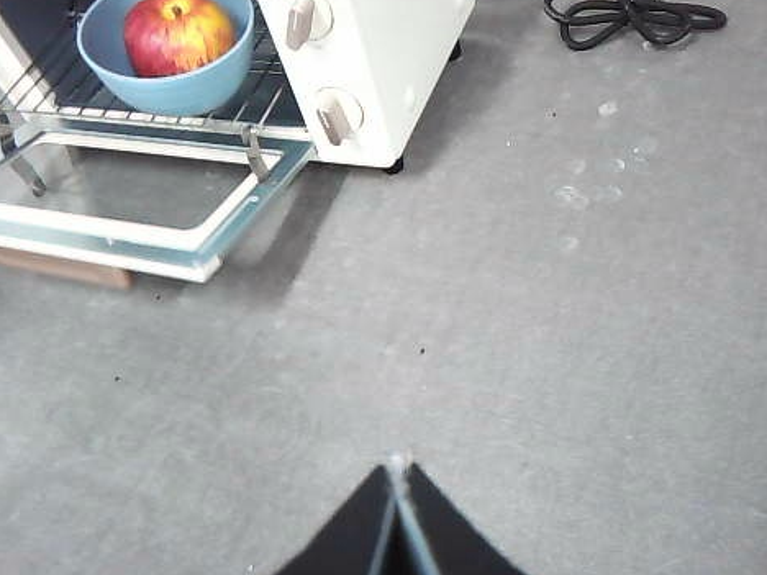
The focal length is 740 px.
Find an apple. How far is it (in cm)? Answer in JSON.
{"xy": [177, 30], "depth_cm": 47.9}
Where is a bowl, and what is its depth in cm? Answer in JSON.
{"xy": [202, 89], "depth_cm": 48.2}
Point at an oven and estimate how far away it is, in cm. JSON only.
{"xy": [89, 179], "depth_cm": 65.1}
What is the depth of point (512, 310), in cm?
48.4
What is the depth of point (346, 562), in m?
0.092
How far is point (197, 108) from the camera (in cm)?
49.8
